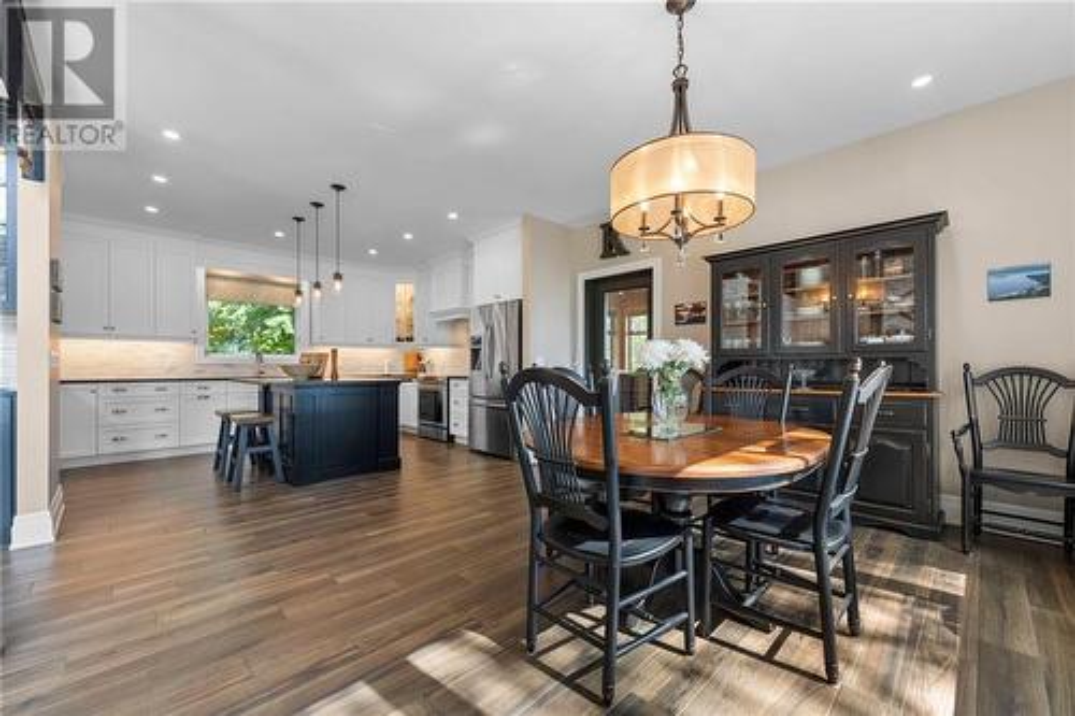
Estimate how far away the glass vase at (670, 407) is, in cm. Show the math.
Opposite edges: (670, 381), (667, 439)
True span ≈ 27.0 cm
Span in the image = √((670 - 667)² + (439 - 381)²) = 58 px
Focal length ≈ 460 px
Depth = focal length × true span / span in the image = 460 × 27.0 / 58 = 214.1 cm
